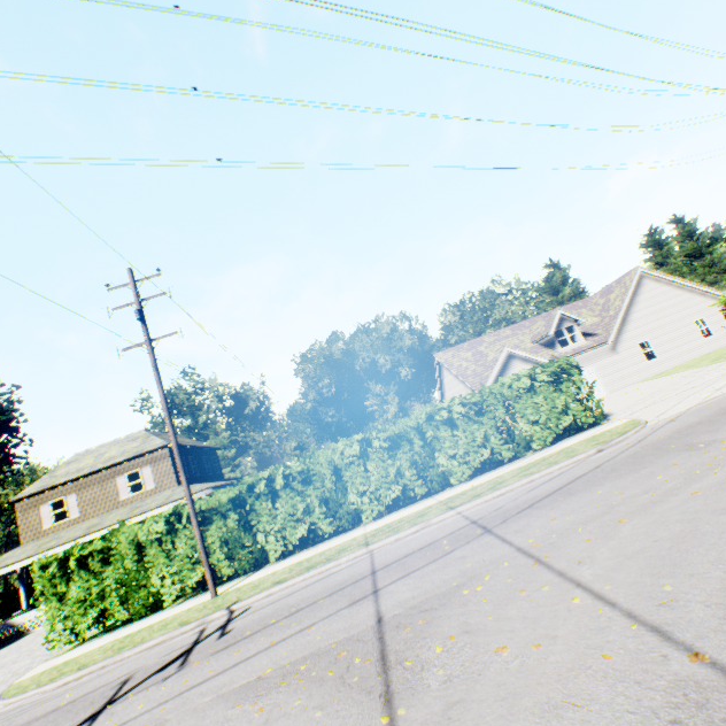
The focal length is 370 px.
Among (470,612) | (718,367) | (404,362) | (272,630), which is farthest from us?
(404,362)

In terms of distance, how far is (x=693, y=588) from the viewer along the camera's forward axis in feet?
12.7

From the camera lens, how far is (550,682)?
3386 millimetres

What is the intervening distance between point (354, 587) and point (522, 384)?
10.5 metres

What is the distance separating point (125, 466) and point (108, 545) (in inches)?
574

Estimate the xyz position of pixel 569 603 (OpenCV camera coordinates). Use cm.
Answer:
(249, 291, 443)

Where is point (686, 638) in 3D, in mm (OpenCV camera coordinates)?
(2903, 2477, 3292)

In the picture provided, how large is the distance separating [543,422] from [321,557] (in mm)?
9973

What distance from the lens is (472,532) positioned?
8380 millimetres

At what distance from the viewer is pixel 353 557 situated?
10.1 metres

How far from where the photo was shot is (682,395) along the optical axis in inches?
566

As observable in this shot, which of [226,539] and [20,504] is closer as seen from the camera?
[226,539]

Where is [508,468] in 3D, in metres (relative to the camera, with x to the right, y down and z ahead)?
(5.34, 3.90, 13.49)

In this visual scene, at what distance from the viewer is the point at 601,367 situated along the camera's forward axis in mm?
26182

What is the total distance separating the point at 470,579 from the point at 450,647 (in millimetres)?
1746

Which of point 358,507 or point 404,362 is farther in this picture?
point 404,362

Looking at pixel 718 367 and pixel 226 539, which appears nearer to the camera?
pixel 226 539

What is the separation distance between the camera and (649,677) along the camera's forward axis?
305 centimetres

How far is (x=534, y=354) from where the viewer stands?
25.6 m

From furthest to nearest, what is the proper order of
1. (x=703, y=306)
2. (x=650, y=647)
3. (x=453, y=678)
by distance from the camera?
(x=703, y=306), (x=453, y=678), (x=650, y=647)

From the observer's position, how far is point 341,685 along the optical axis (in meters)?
4.61

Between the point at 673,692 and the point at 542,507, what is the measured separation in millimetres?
5638

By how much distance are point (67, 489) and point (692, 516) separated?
3232 centimetres
